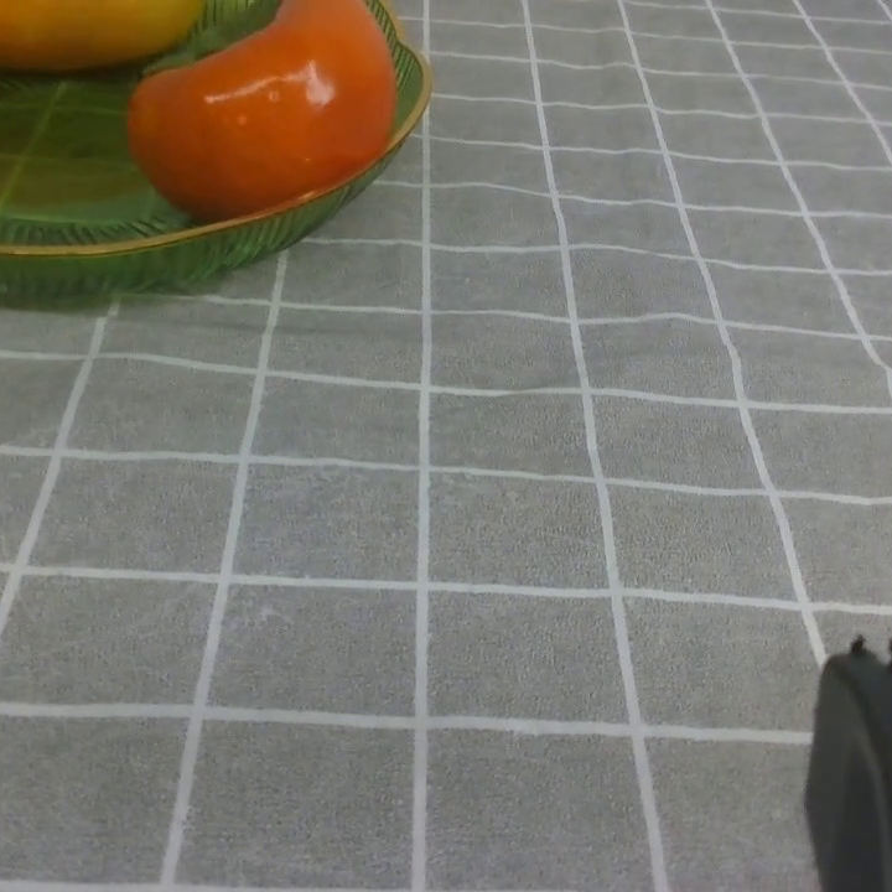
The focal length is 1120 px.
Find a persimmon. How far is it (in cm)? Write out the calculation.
Location: (257, 122)
Edges: (151, 181), (389, 48)
Size in the image = √((389 - 151)² + (181 - 48)²) = 273 px
Physical size ≈ 8.4 cm
Depth = focal length · physical size / size in the image = 1120 · 8.4 / 273 = 34.5 cm
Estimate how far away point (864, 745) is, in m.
0.092
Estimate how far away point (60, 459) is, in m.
0.293
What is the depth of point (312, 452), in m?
0.301
